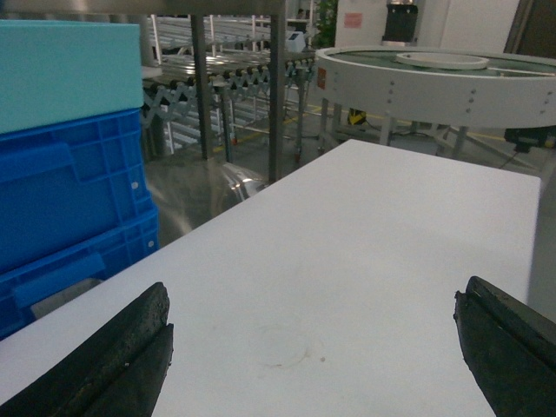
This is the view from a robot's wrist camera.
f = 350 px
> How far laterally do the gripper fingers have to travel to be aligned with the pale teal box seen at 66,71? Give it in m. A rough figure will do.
Maybe 0.25 m to the left.
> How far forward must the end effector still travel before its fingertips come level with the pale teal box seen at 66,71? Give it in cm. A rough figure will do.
Approx. 35 cm.
